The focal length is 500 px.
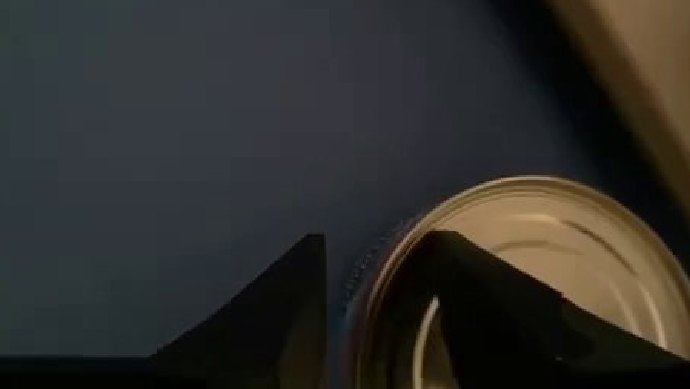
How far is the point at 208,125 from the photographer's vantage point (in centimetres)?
13.7

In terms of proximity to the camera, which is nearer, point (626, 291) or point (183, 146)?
point (626, 291)

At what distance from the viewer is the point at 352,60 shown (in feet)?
0.48

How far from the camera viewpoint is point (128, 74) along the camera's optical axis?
133 mm

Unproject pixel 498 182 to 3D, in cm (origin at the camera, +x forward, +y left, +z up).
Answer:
(10.5, -3.2, 0.3)

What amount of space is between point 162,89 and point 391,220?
2.92 inches

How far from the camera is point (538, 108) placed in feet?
0.52

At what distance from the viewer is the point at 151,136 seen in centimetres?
13.3

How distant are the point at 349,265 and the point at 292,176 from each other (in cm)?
3.0

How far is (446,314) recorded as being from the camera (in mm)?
94

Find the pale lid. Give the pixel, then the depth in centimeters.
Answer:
[578,252], 10.8 centimeters

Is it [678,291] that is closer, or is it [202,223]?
[678,291]

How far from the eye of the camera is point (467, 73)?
0.15 metres

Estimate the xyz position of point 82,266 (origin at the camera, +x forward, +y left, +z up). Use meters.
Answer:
(0.126, 0.067, -0.018)

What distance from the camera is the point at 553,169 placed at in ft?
0.52

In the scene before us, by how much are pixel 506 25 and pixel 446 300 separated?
10.5 centimetres

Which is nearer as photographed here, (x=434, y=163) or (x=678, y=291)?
(x=678, y=291)

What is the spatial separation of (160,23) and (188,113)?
0.03 m
